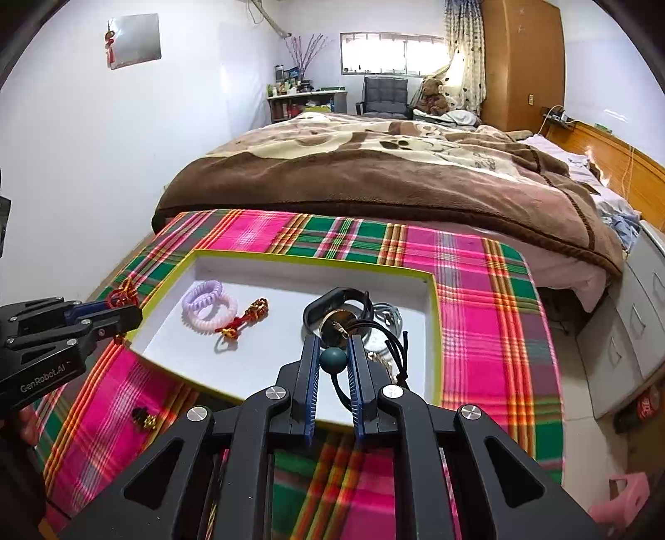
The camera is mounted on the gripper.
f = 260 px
Estimate the camera's range to point x=427, y=151. I need it in centimeters. A rough figure will do. Tell me briefly. Answer: Depth: 82 cm.
distance from camera to point x=164, y=211, in centimeters? A rough figure will do. Tell me briefly. Answer: Roughly 77 cm.
depth of point x=337, y=460
I need it in centimeters. A rough figure will do. Tell me briefly. Answer: Looks like 15 cm.
